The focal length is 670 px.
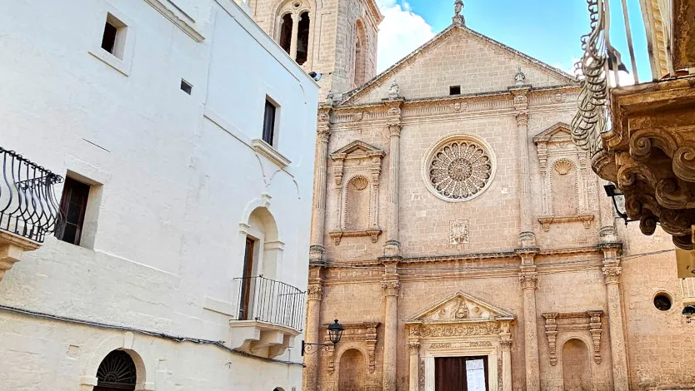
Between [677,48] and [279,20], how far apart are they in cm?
2483

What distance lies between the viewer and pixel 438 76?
24.6 meters

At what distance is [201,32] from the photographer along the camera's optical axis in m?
11.9

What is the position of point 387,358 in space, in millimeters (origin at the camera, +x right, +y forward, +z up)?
(1285, 20457, -5092)

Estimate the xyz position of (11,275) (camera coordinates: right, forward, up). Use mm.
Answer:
(-3872, 7868, -938)

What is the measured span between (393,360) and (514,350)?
3717 mm

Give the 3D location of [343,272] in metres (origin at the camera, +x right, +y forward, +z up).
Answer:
(-0.09, 22.20, -2.59)

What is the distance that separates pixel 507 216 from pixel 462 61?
638cm

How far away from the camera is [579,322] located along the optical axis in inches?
777

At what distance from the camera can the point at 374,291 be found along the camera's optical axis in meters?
21.7

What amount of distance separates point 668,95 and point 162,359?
7.80 m

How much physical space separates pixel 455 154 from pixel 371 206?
3529mm

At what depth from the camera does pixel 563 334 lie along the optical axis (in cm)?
1981

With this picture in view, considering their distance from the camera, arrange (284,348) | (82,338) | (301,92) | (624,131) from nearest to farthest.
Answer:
(624,131) → (82,338) → (284,348) → (301,92)

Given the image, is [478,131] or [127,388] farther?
[478,131]

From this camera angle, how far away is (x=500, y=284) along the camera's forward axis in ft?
68.5

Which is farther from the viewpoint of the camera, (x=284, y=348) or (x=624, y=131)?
(x=284, y=348)

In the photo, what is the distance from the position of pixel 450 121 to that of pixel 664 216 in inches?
651

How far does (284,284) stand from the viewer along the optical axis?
13.0 meters

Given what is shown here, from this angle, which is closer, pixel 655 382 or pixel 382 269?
pixel 655 382

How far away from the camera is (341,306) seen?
21.8 meters

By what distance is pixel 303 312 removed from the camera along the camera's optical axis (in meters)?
13.4

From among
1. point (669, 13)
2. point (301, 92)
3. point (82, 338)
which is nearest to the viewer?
point (669, 13)
